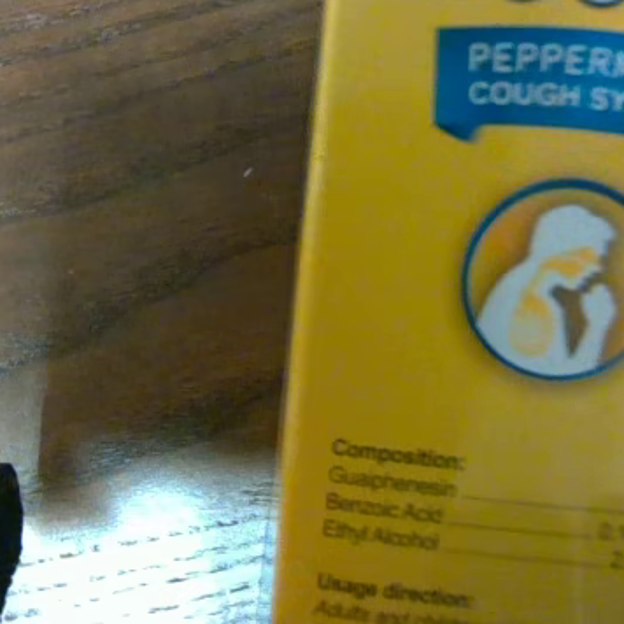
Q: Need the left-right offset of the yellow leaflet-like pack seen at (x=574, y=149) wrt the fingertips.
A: 2.5 cm right
